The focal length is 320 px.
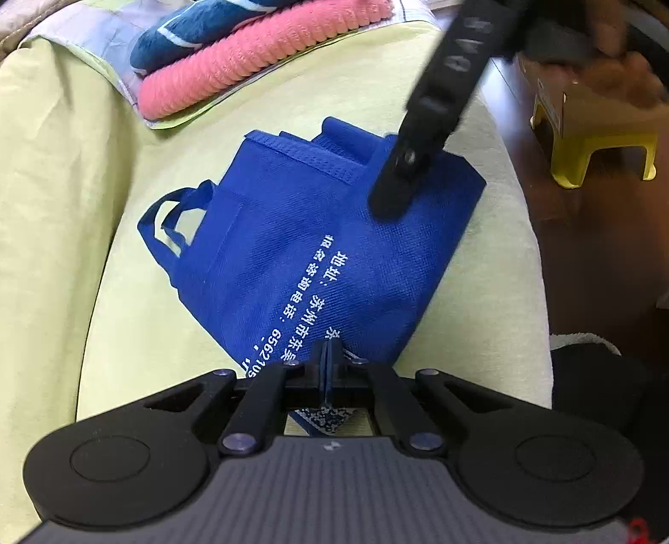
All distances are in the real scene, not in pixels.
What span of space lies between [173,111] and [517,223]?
57.4 centimetres

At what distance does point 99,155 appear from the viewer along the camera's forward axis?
1.320 feet

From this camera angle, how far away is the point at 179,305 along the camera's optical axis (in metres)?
0.266

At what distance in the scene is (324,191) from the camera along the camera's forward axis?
189 millimetres

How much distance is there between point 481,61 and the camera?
89 mm

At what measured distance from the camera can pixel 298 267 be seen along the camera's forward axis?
0.179 meters

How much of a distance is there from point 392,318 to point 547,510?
12.9 cm

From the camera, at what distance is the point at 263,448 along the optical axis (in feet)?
0.198

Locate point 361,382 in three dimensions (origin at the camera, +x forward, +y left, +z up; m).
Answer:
(0.107, -0.009, -0.038)

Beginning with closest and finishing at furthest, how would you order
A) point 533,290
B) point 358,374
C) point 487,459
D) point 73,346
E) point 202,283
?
point 487,459 → point 358,374 → point 533,290 → point 202,283 → point 73,346

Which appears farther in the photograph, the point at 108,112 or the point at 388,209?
the point at 108,112

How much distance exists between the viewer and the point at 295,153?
201 millimetres

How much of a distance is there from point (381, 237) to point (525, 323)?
89 millimetres

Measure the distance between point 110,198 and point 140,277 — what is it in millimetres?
231

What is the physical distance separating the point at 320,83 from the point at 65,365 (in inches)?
19.67

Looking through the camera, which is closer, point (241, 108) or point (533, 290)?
point (533, 290)

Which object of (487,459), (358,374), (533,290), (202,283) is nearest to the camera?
(487,459)

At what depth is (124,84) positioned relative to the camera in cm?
42.6

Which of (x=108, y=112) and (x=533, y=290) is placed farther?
(x=108, y=112)

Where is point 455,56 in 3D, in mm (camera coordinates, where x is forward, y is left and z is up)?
(94, -44, 80)

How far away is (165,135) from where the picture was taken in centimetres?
52.0

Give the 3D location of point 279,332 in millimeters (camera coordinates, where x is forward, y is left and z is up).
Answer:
(177, 31, -34)

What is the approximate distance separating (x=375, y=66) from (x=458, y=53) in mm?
255
